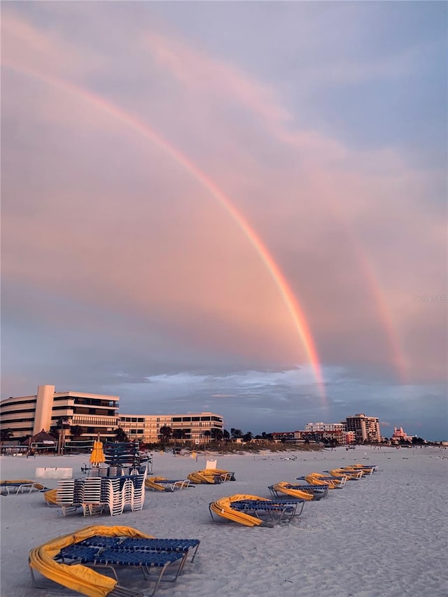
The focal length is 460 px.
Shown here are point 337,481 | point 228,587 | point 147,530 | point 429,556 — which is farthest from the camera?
point 337,481

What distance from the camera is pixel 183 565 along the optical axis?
6.83 m

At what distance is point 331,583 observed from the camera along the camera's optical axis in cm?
618

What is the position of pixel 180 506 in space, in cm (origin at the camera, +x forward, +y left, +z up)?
(1309, 122, -589)

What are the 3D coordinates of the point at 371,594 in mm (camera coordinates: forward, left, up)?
(5781, -1843, -3704)

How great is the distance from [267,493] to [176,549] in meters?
10.1

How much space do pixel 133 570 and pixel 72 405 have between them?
78497 mm

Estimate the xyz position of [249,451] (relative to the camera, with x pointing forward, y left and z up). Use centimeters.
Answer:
(6066, -335, -2012)

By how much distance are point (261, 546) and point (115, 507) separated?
4.67 metres

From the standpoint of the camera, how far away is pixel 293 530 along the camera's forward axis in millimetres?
9523

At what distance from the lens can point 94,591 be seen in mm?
5266

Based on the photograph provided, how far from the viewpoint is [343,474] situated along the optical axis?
21.9m

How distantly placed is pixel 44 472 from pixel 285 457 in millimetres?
34820

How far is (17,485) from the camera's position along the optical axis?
16719 mm

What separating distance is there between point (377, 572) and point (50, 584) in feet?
15.0

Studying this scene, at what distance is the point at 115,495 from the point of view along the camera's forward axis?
11297 mm

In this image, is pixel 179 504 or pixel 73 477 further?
pixel 73 477

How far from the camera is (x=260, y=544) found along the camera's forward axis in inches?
327

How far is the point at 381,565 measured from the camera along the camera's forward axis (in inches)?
278

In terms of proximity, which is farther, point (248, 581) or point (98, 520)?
point (98, 520)

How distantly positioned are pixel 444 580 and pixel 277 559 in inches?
94.1

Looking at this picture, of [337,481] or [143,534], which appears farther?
[337,481]

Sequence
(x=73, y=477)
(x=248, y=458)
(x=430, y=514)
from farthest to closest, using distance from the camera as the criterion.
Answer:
(x=248, y=458) → (x=73, y=477) → (x=430, y=514)
